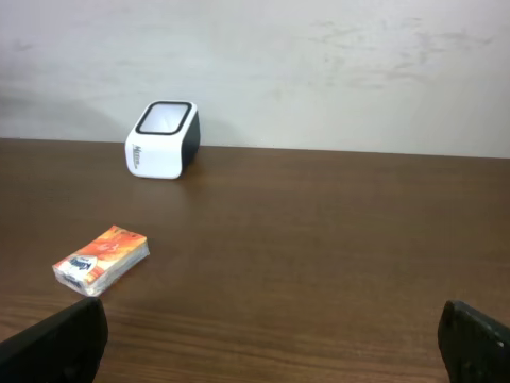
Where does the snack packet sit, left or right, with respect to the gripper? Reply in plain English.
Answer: Measured against the claw, the snack packet lies left.
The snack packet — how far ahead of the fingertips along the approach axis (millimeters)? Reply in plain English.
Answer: Along the gripper's pointing direction, the snack packet lies ahead of the fingertips by 186mm.
